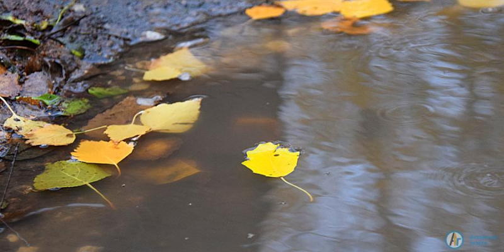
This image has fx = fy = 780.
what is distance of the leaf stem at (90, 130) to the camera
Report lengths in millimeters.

688

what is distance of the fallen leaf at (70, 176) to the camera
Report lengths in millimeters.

623

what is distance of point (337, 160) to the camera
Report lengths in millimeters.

628

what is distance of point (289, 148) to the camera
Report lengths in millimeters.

643

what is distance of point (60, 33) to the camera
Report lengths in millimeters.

856

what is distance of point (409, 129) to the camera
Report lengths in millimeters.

658

